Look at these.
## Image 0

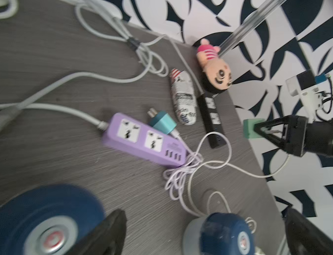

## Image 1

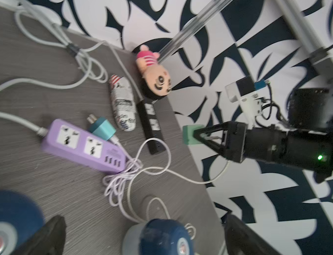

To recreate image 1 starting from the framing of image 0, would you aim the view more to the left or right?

right

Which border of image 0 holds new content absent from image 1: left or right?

left

